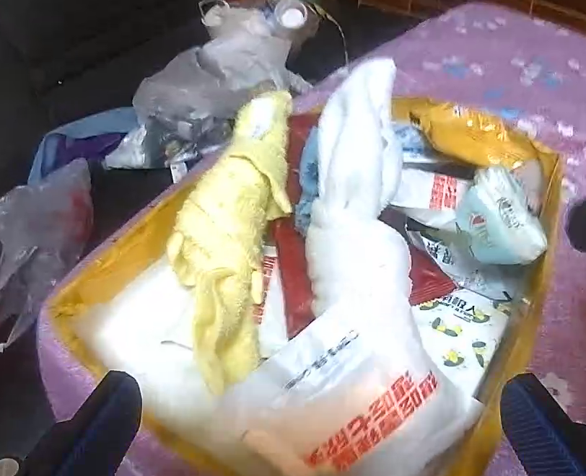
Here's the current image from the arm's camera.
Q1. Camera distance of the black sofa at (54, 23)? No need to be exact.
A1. 0.86 m.

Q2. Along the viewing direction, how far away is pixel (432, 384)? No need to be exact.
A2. 0.16 m.

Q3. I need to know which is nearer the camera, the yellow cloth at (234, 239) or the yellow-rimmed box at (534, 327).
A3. The yellow-rimmed box.

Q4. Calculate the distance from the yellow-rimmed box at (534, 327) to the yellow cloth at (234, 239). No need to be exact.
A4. 0.14 m.

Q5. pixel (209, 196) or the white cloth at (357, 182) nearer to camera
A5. The white cloth at (357, 182).

